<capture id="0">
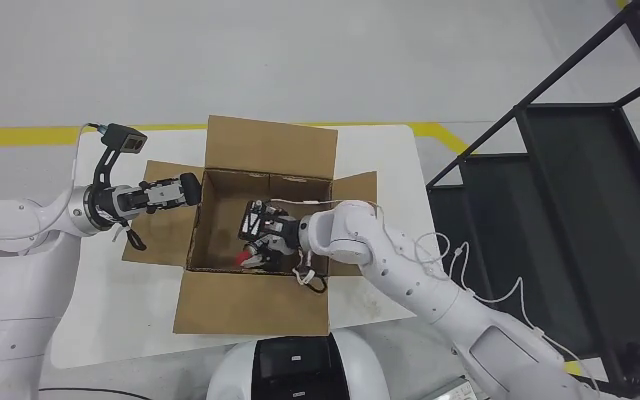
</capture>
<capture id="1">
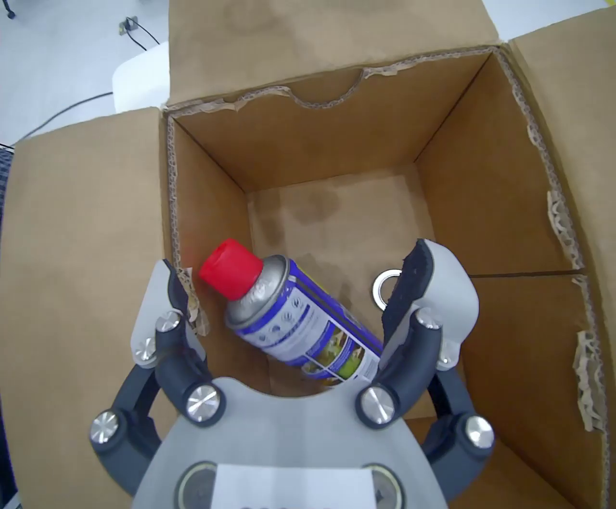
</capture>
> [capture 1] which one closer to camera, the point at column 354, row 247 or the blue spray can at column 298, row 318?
the blue spray can at column 298, row 318
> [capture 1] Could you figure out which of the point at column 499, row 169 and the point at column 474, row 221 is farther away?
the point at column 474, row 221
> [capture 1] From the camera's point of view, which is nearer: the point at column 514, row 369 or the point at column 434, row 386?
the point at column 434, row 386
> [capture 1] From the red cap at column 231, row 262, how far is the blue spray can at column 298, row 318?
5.2 centimetres
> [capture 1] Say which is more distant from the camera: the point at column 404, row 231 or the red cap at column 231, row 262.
the point at column 404, row 231
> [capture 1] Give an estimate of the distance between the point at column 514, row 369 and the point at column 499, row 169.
14.9 centimetres
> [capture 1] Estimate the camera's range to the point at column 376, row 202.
26.8 centimetres
